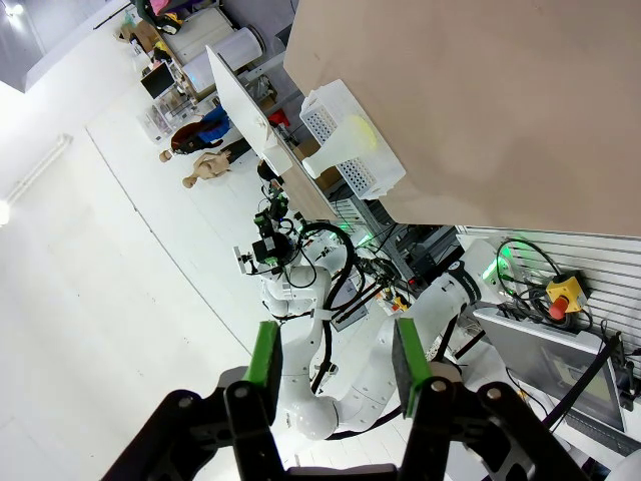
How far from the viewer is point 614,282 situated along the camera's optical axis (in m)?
0.558

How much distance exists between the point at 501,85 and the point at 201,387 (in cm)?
548.4

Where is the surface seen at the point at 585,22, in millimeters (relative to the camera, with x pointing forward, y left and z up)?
(227, -248, 213)

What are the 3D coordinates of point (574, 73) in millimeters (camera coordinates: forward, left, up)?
(283, -263, 183)

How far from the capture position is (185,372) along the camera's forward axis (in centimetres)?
487.3

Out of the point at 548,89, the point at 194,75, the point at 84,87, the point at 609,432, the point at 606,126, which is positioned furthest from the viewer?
the point at 84,87

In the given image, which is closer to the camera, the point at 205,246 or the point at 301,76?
the point at 301,76

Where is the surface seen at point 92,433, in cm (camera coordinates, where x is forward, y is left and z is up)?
(441.5, 367.8, -295.7)

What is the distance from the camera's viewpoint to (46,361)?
4.206 meters

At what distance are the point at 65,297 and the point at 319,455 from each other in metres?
4.098

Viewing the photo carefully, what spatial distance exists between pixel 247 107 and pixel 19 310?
5077 mm

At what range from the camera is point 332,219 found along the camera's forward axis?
1954mm

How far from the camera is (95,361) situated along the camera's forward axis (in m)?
4.466

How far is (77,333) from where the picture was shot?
4379mm

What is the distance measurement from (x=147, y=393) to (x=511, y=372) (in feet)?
16.846

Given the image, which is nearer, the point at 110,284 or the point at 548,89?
the point at 548,89

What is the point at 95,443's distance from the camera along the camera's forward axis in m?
4.418

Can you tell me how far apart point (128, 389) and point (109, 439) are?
106.1 cm

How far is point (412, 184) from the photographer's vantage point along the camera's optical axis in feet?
2.695

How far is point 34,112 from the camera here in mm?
3446

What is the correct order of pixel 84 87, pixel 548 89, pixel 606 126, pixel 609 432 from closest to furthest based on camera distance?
1. pixel 606 126
2. pixel 548 89
3. pixel 609 432
4. pixel 84 87

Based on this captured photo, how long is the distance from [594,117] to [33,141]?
5.647 metres

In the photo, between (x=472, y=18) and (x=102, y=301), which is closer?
(x=472, y=18)
